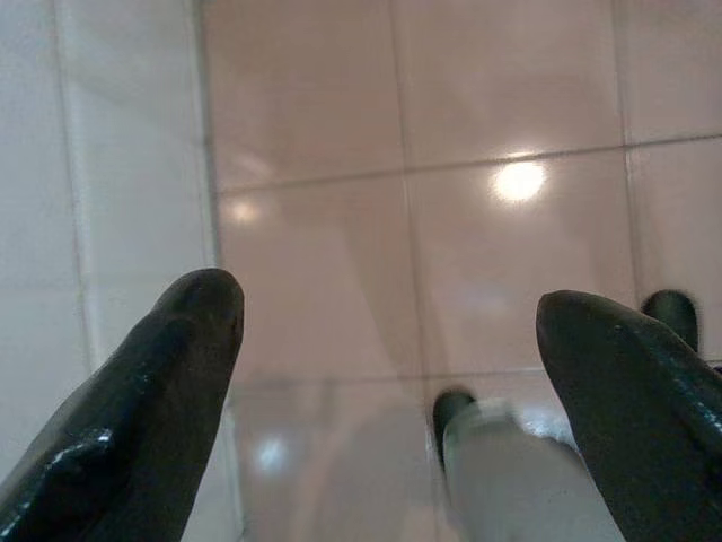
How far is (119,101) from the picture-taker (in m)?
0.51

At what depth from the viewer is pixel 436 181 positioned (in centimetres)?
64.1

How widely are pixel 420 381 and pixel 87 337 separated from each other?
1.357 feet

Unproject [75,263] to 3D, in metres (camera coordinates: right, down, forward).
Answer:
(-0.277, -0.005, 0.439)

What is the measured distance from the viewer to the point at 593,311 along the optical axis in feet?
0.27

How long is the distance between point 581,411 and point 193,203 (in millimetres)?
629

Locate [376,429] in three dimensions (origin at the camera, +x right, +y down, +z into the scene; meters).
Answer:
(0.016, 0.231, 0.665)

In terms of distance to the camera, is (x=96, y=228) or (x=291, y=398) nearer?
(x=96, y=228)

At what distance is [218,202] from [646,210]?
23.35 inches

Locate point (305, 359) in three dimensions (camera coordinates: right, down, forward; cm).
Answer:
(-8.9, 13.3, 68.1)

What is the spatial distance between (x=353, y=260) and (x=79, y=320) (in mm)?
347

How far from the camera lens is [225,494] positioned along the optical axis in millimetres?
656

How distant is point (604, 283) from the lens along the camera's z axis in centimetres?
60.5

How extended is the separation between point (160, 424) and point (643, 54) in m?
0.72

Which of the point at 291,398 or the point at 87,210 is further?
the point at 291,398

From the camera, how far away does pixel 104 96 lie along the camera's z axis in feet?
1.59

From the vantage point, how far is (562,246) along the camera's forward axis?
0.61 meters

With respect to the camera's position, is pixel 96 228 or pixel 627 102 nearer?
pixel 96 228

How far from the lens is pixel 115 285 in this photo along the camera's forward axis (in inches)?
18.95

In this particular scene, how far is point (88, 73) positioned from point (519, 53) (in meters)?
0.52

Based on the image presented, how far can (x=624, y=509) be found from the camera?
73mm
